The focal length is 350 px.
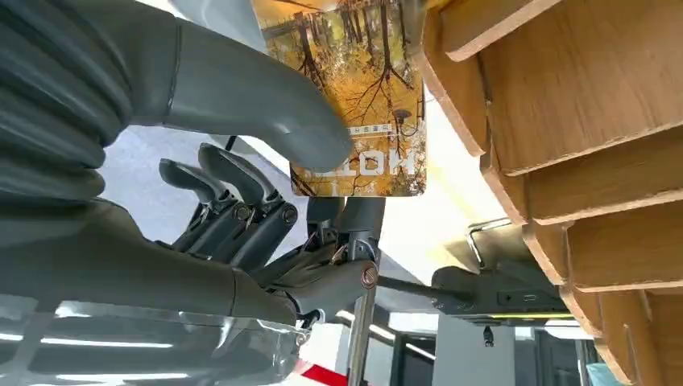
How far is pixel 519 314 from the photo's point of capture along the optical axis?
10.37 inches

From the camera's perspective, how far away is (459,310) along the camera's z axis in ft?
0.951

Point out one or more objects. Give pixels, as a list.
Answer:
- card [360, 96]
